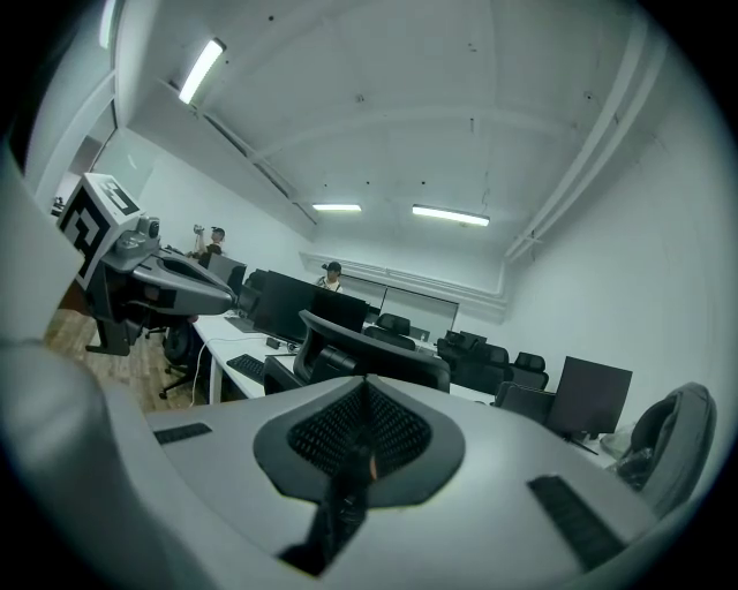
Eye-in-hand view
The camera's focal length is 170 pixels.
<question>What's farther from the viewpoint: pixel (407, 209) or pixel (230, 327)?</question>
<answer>pixel (407, 209)</answer>
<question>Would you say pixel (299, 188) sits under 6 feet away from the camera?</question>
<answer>no</answer>
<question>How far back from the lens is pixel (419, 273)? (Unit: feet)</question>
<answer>11.9 feet</answer>
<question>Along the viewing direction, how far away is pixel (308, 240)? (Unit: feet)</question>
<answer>16.0 feet</answer>
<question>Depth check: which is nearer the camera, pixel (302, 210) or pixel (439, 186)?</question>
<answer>pixel (439, 186)</answer>
